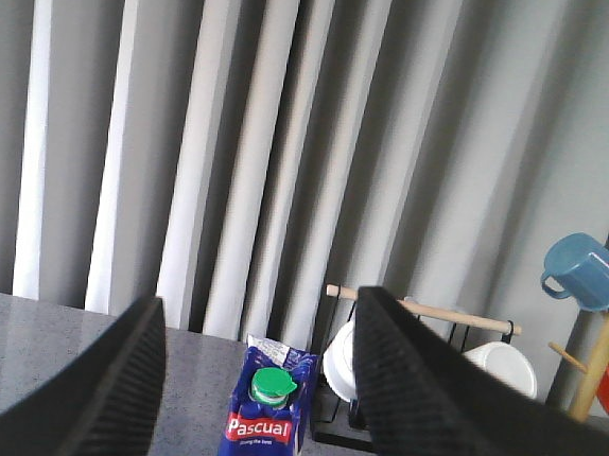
Would a ruler show the green cap as wider than 10 millimeters? Answer yes or no. -> Yes.
The cup located at x=577, y=261 or the green cap: which one is nearer the camera? -> Comparing the cup located at x=577, y=261 with the green cap, the nearer to the camera is the green cap.
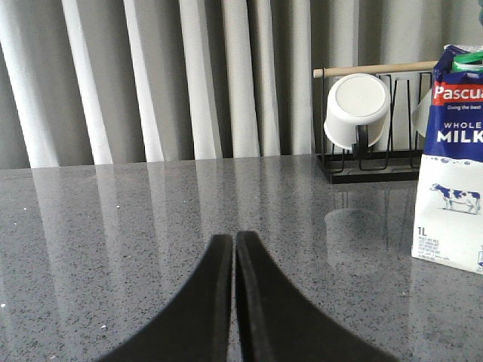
Would a ruler show the cup located at x=358, y=99 as wider than 200 millimeters? Answer yes or no. -> No.
